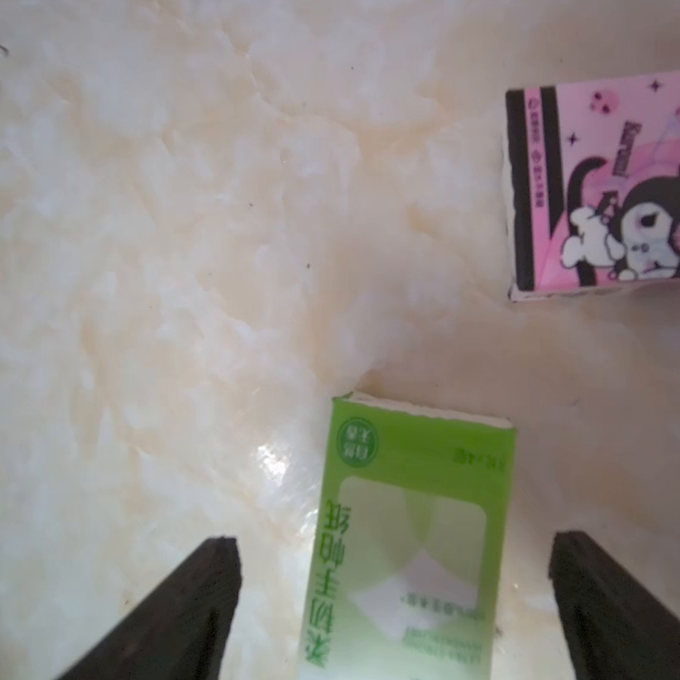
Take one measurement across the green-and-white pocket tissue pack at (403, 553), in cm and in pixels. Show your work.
Real span ~ 4.9 cm
Opposite edges: (313, 544), (499, 563)
Span in pixels = sqrt((499 - 313)**2 + (563 - 544)**2) = 187 px
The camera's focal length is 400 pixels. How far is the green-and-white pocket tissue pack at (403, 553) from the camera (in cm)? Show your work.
Depth = focal length * real span / span in pixels = 400 * 4.9 / 187 = 10.5 cm
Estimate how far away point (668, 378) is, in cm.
12.3
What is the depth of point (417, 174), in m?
0.14
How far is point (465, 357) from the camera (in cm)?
13.4
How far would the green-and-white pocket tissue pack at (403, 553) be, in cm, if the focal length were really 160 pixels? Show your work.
Depth = focal length * real span / span in pixels = 160 * 4.9 / 187 = 4.2 cm
